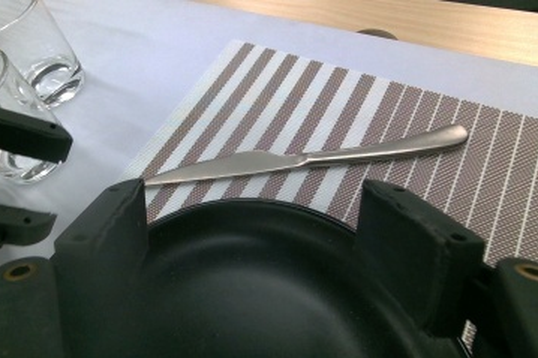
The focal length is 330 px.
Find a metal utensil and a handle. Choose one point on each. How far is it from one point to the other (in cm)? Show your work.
Metal utensil: at (249, 162), depth ≈ 24.0 cm
Handle: at (442, 138), depth ≈ 22.0 cm
Difference across the image ≈ 13.1 cm
Depth difference = 24.0 - 22.0 = 2.0 cm
Total distance = sqrt(difference across the image^2 + depth difference^2) = sqrt(13.1^2 + 2.0^2) = 13.3 cm
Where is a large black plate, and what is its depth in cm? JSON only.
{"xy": [257, 289], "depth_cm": 18.8}
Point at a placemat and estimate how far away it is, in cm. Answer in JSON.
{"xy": [279, 102], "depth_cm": 26.7}
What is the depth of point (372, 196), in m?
0.09
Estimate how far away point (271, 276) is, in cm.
18.9
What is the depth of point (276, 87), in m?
0.28
